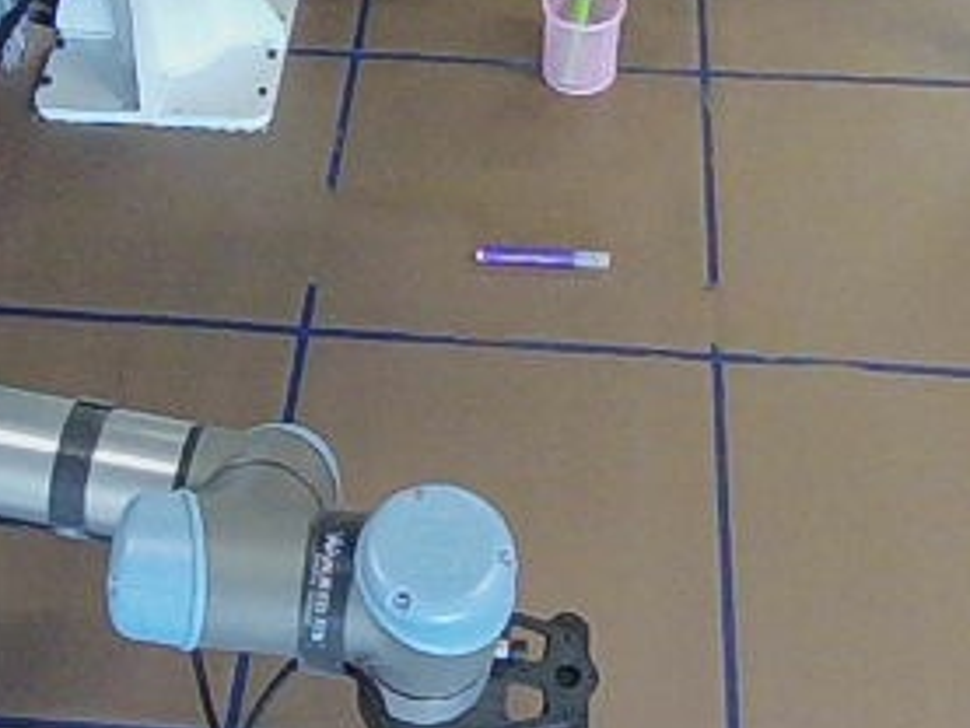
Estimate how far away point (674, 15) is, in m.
1.519
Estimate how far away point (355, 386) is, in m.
1.221
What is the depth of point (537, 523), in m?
1.137
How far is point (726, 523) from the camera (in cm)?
113.1
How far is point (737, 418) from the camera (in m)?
1.196
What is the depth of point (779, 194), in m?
1.356
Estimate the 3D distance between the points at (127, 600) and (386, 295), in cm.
69.6
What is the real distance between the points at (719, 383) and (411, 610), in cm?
69.4
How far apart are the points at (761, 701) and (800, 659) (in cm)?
5.1
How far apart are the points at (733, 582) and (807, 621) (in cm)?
6.7
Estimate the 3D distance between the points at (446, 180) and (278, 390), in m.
0.308
